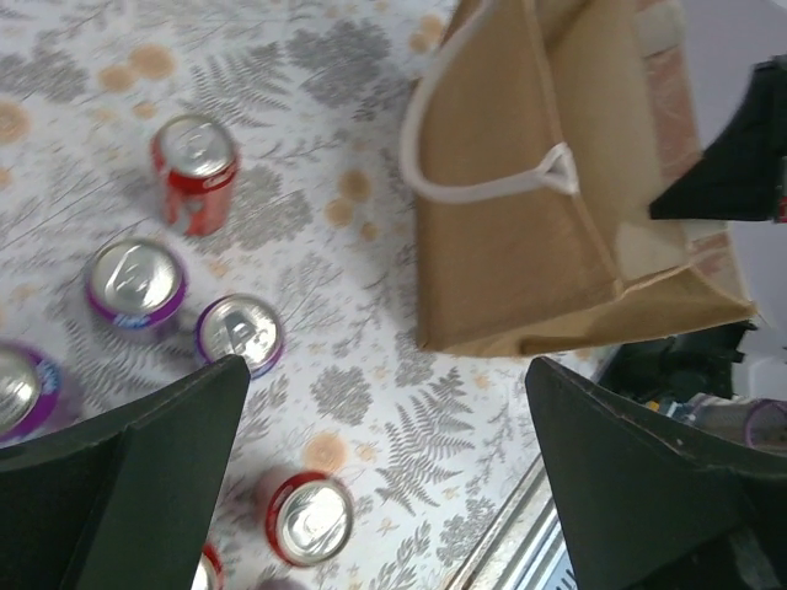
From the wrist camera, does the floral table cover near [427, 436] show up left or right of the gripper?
right
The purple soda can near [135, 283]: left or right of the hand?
left
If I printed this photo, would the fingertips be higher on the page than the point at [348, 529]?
yes
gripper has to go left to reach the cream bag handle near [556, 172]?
no
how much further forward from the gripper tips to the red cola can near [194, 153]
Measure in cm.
approx. 23.4 centimetres
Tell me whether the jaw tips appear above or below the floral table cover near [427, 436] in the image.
above
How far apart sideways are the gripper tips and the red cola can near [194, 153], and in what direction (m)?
left 0.147 metres
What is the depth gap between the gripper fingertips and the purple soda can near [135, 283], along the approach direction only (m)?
approx. 0.135 metres
